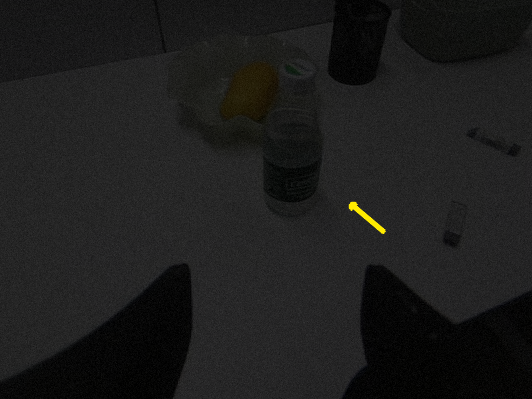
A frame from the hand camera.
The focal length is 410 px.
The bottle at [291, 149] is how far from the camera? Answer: 14.8 inches
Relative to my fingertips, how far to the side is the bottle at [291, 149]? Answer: 0.8 inches right
